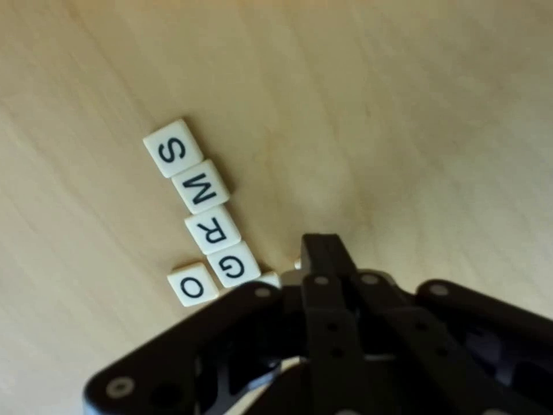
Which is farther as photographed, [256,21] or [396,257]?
[396,257]

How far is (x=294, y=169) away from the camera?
16.6 centimetres

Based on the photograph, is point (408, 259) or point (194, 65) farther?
point (408, 259)

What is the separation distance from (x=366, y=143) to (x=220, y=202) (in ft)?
0.200

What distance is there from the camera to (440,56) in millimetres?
143

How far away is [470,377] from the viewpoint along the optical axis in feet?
0.267

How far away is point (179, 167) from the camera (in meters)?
0.166

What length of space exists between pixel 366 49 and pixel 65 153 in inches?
5.00

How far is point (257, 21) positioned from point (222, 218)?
7.6cm

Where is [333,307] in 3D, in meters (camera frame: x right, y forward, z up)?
(0.014, 0.108, -0.025)

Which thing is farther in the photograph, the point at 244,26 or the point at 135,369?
the point at 244,26

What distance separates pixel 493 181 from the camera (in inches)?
6.23

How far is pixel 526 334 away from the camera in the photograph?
105 mm

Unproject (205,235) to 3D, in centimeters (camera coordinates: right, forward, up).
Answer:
(-3.0, 17.8, -1.2)

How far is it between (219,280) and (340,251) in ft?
0.214

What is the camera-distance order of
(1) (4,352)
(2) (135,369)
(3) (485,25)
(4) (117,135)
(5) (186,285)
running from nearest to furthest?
(2) (135,369), (3) (485,25), (4) (117,135), (5) (186,285), (1) (4,352)

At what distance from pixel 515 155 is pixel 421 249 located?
4.7cm

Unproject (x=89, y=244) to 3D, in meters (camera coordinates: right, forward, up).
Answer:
(-0.088, 0.194, -0.017)

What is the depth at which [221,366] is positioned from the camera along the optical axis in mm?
103

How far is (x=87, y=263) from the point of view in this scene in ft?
0.651

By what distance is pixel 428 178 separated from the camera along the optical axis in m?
0.161

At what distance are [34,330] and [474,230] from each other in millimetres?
223

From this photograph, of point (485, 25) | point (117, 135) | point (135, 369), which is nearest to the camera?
point (135, 369)
